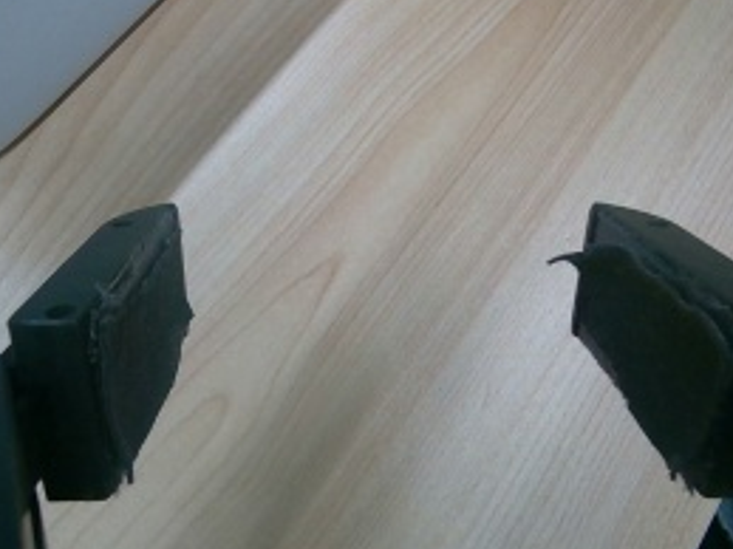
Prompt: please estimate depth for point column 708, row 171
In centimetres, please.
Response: 20.0

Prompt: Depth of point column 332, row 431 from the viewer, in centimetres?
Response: 16.6

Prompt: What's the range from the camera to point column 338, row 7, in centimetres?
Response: 19.9

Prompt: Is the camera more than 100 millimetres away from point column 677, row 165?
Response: yes

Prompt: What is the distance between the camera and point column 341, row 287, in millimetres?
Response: 176

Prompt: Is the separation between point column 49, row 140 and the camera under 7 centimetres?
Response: no

